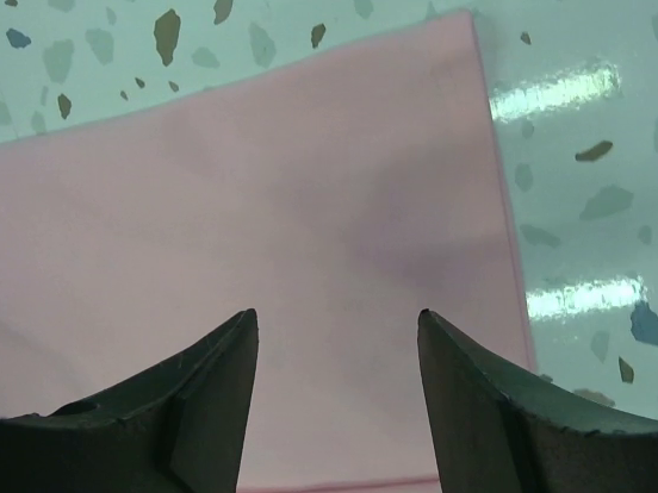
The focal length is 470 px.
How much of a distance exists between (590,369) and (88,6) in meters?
0.299

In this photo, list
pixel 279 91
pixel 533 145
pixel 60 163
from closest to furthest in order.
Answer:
pixel 533 145 < pixel 279 91 < pixel 60 163

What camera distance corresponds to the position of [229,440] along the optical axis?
0.364 ft

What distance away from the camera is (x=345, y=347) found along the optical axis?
23.7cm

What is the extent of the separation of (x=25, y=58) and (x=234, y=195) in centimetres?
13.9

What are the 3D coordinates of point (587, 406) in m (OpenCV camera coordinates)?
(0.042, 0.026, 0.074)

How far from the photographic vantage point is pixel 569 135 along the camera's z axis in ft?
0.627

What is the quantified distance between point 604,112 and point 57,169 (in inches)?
10.80

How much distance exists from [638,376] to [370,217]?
140 mm

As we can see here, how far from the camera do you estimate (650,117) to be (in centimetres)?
18.2

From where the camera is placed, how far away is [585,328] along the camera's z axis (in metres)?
0.203

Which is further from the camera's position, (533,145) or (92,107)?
(92,107)

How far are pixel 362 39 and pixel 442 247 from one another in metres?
0.098

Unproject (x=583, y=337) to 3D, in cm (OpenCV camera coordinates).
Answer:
(11.4, 4.1, 20.4)

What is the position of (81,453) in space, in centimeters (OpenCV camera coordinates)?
(-2.7, 2.2, 5.0)

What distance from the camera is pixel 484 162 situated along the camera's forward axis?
0.202 meters

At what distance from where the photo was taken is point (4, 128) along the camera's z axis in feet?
0.888

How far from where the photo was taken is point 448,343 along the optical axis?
110 mm

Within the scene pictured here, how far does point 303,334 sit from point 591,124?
162 mm

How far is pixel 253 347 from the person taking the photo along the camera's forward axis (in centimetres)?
14.0

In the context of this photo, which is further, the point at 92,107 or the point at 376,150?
the point at 92,107

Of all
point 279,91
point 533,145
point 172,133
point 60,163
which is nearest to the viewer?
point 533,145

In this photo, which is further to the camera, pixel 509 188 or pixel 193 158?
pixel 193 158
